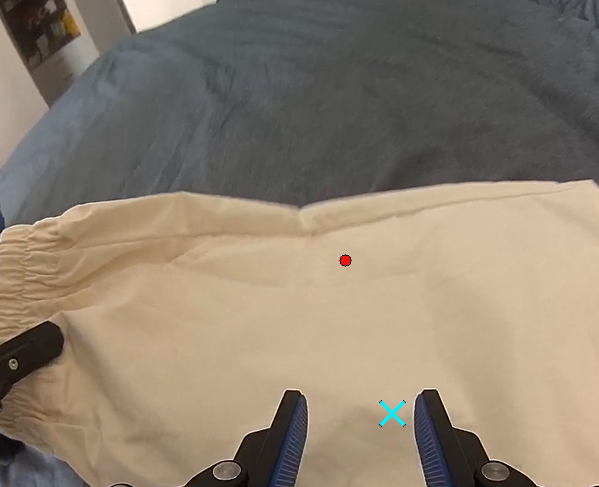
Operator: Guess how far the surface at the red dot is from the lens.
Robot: Roughly 20.8 cm
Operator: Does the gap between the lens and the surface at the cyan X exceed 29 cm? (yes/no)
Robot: No
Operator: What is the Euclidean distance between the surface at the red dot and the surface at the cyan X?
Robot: Roughly 8.9 cm
